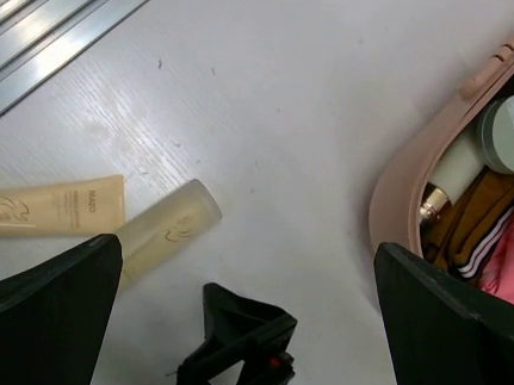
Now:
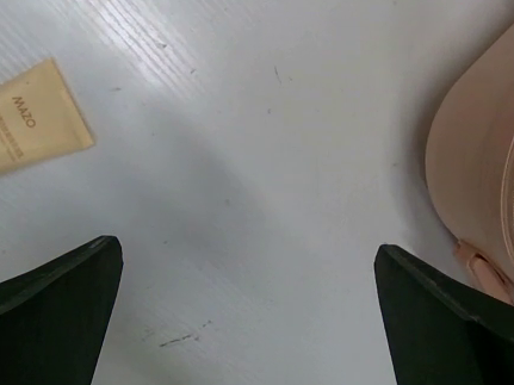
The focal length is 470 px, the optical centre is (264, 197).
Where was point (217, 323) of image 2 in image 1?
hidden
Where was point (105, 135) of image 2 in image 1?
[134, 204]
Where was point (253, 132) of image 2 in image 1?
[240, 206]
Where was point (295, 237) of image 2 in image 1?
[273, 288]
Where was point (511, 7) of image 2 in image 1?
[427, 120]
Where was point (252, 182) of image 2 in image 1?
[239, 243]
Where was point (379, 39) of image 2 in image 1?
[330, 142]
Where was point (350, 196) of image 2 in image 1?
[315, 256]
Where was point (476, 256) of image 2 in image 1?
hidden
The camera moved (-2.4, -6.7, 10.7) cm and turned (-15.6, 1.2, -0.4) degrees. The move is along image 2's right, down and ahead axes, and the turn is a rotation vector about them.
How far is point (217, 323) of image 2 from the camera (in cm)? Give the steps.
Match in image 1: hidden, so can't triangulate
Estimated depth ≈ 34.6 cm
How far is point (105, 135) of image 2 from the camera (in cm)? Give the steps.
Match in image 1: (134, 204)
Lens distortion: small
With the camera's turn undone = (134, 204) rotated by (15.6, -1.2, 0.4) degrees = (119, 72)
Disparity in y = 72 - 135 = -63 px
Pixels from centre = 72 - 197 = -125 px
Depth = (focal length * move down - pixels from centre * move ahead) / disparity = (470 * (-6.7) - (-125) * 10.7) / (-63) = (-3149 - (-1337.5)) / (-63) = -1811.5 / (-63) = 28.8 cm
